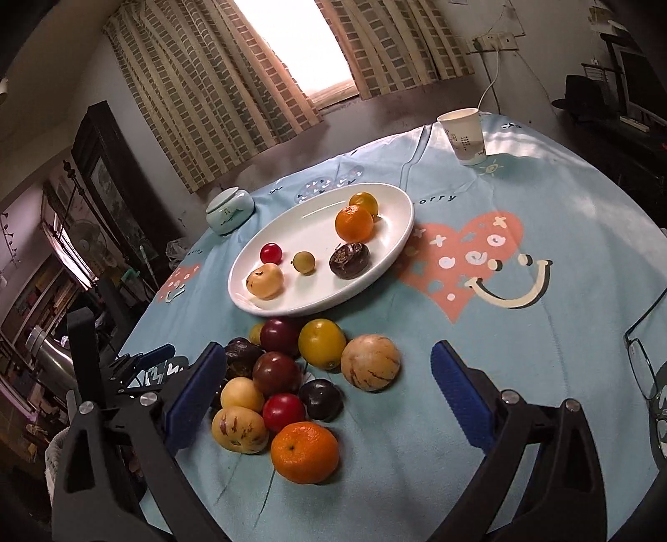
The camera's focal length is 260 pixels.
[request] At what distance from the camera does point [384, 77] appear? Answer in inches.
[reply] 29.5 in
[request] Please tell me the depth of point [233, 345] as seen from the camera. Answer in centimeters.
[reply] 21.8 cm
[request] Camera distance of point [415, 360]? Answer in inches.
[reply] 6.8 in
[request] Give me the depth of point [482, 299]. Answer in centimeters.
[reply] 17.8 cm
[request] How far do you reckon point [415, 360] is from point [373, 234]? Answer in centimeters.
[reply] 17.6 cm
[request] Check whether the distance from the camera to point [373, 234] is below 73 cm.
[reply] yes
